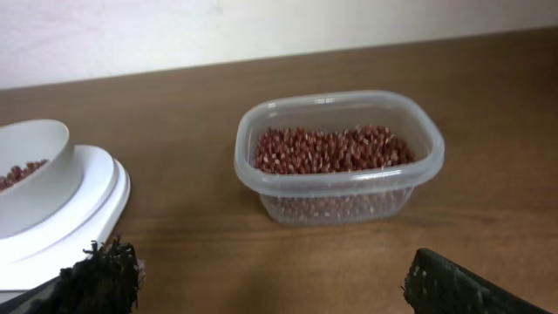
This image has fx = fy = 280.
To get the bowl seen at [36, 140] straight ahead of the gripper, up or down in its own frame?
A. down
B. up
A
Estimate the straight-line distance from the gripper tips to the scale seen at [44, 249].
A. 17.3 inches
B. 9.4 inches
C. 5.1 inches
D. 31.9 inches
B
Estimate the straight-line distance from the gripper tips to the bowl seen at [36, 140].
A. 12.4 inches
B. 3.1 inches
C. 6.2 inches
A
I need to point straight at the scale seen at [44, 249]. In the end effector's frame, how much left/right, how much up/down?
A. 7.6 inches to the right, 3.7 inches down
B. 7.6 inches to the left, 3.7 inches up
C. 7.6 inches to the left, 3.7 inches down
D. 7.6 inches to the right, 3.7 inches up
C
